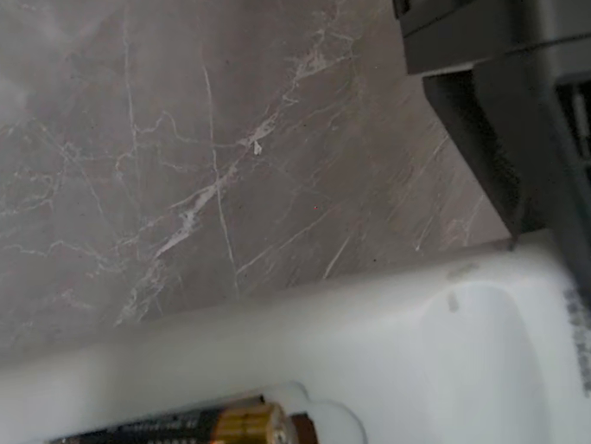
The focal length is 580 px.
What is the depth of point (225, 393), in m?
0.113
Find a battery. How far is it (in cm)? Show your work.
Position in the image: (240, 434)
Edges: (79, 435), (289, 437)
Size in the image = sqrt((289 - 79)**2 + (437 - 435)**2) = 210 px
True size ~ 4.2 cm
Distance = focal length * true size / size in the image = 580 * 4.2 / 210 = 11.6 cm
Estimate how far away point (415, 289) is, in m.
0.111
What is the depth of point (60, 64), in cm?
29.7
